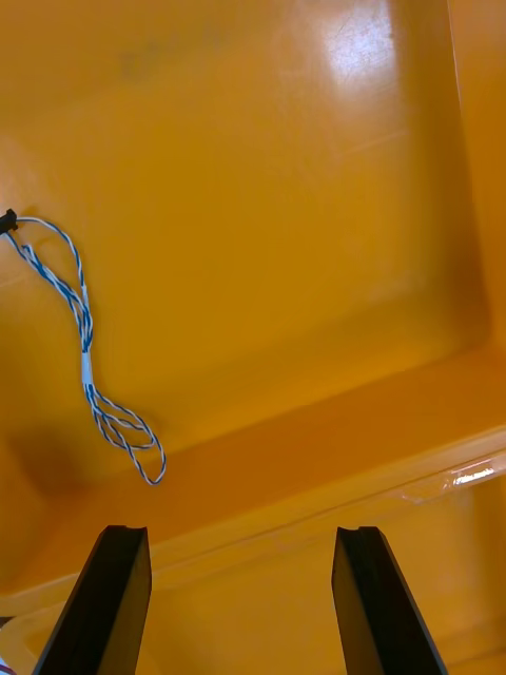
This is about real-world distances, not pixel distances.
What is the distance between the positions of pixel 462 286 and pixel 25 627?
12.15 inches

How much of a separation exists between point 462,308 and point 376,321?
5.3 cm

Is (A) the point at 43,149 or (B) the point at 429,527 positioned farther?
(B) the point at 429,527

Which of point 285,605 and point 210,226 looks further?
point 285,605

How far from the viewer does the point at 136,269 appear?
222 millimetres

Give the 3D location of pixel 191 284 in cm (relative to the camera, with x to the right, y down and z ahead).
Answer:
(-2.9, -2.9, 22.7)

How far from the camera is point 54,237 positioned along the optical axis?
0.694ft

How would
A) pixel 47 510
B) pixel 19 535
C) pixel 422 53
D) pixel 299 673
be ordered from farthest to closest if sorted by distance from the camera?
1. pixel 299 673
2. pixel 47 510
3. pixel 19 535
4. pixel 422 53

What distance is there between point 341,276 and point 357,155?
0.063m

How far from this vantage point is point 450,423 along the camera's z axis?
21.4cm

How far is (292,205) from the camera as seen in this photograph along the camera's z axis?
0.217m

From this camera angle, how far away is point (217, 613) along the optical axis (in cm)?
32.3

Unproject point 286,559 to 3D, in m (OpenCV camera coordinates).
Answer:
(0.032, 0.166, 0.309)

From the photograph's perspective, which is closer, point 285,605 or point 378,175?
point 378,175

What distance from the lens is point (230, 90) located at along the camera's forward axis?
19.5 centimetres

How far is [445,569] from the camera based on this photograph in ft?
1.083

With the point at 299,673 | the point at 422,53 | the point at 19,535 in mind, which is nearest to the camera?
the point at 422,53

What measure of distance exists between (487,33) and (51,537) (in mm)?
340

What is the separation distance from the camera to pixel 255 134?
0.667 ft

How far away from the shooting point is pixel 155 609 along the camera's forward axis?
314 mm

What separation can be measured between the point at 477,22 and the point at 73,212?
0.680ft

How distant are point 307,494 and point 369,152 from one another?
17.6 cm

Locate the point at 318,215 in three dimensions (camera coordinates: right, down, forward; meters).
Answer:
(0.040, -0.065, 0.221)
